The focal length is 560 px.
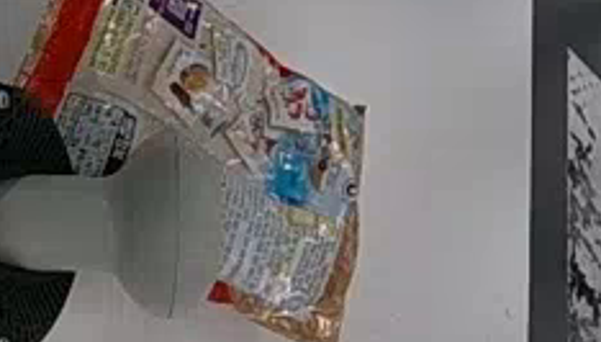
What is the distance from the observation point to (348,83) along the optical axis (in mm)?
445

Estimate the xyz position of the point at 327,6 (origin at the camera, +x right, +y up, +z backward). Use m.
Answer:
(0.019, 0.127, -0.449)

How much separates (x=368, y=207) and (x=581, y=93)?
2.653 m

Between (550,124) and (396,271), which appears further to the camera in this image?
(550,124)

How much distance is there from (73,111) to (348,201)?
168 millimetres

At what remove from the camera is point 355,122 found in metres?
0.371

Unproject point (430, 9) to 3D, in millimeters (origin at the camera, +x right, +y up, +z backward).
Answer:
(119, 150, -548)

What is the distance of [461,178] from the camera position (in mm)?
522

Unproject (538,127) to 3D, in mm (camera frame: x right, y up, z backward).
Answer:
(954, 171, -2386)

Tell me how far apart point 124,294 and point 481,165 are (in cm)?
37.9

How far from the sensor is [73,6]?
0.261 m

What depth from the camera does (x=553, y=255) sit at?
7.416ft

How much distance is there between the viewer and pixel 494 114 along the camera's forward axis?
585mm

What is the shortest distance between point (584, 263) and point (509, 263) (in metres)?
2.148

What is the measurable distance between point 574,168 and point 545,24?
2.132 ft

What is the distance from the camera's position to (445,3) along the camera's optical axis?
569 mm

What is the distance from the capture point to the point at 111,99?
251 mm

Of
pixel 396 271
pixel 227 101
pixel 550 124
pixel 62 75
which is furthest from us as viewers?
pixel 550 124

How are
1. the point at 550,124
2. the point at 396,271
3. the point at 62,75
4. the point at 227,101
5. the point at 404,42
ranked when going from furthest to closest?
the point at 550,124
the point at 404,42
the point at 396,271
the point at 227,101
the point at 62,75

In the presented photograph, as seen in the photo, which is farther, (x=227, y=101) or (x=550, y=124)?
(x=550, y=124)

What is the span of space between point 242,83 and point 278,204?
7.0 centimetres

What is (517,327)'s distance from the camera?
20.88 inches

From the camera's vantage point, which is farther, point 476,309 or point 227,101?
point 476,309
